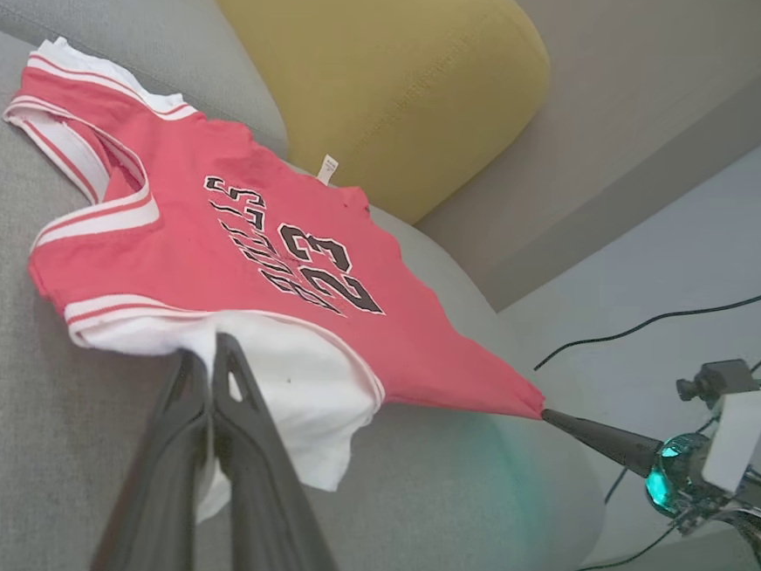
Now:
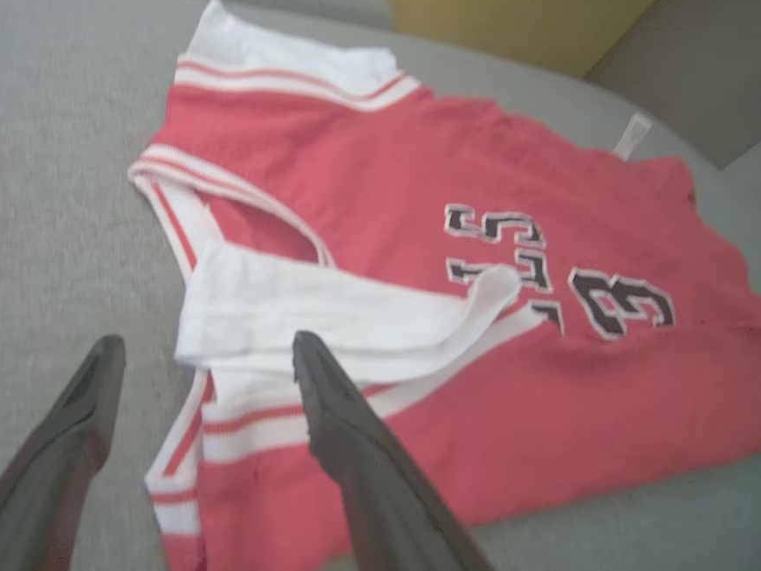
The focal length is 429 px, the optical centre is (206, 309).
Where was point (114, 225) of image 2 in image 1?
hidden
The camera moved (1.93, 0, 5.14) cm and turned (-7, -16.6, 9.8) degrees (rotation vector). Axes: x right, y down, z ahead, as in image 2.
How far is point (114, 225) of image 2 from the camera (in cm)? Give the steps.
Match in image 1: hidden, so can't triangulate
Depth ≈ 17.3 cm
